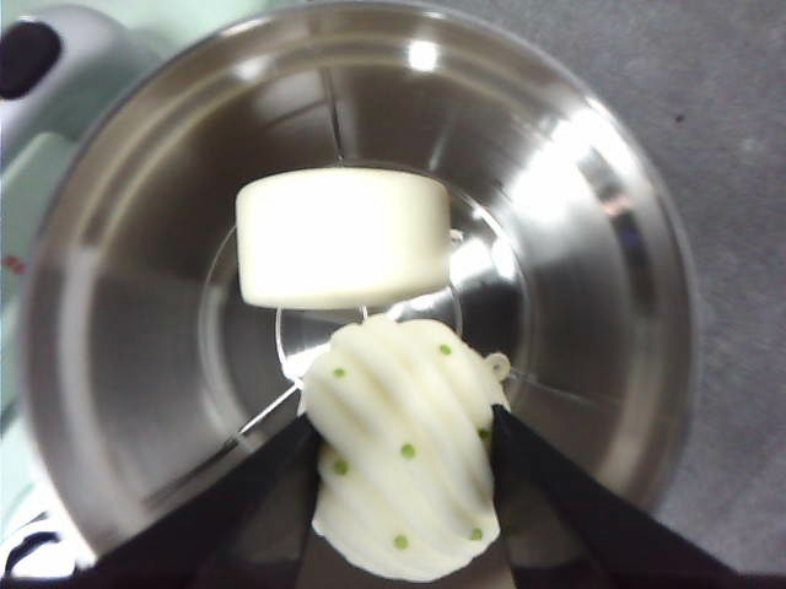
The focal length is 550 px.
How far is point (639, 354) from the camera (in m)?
0.14
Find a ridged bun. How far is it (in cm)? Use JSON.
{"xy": [404, 460], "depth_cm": 10.7}
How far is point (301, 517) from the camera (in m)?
0.10
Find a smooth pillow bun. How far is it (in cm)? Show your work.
Position in the image: (342, 236)
Endpoints: (341, 166), (348, 308)
Span in pixels = sqrt((348 - 341)^2 + (308 - 166)^2) = 142 px
True span ≈ 3.5 cm
Distance from the camera = focal length * true span / span in pixels = 550 * 3.5 / 142 = 13.6 cm
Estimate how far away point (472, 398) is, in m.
0.12
